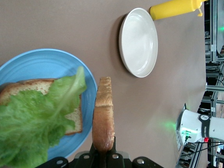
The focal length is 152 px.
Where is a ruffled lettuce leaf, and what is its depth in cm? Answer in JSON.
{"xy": [23, 129], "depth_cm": 21.4}
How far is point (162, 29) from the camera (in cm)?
62.5
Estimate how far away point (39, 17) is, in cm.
26.2
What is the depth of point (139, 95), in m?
0.528
